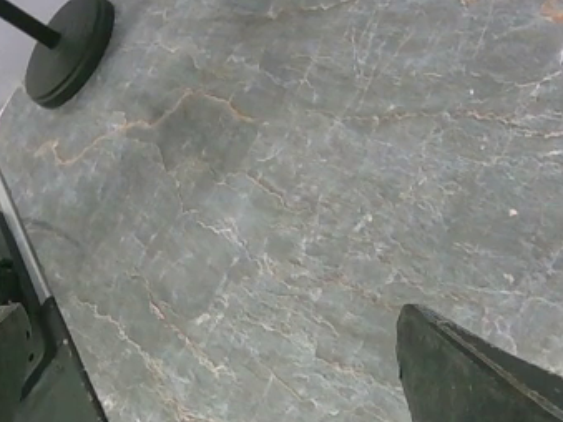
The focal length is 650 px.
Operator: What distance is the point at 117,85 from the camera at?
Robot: Somewhere near 50.4 cm.
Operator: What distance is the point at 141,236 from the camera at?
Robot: Somewhere near 40.5 cm.
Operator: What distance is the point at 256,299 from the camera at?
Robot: Somewhere near 32.4 cm.
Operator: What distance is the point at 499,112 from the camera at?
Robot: Somewhere near 28.1 cm.
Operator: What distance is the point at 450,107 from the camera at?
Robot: Somewhere near 29.7 cm.
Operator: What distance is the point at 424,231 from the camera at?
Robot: Somewhere near 28.0 cm.
